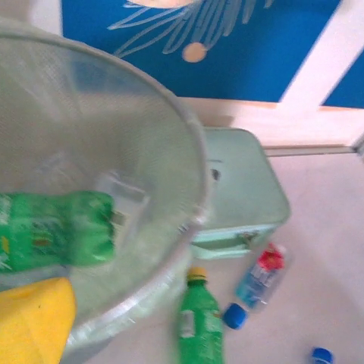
(1) In this image, how far are the gripper's fingertips from the green bottle @ (46, 231)?
Solution: My estimate: 168 millimeters.
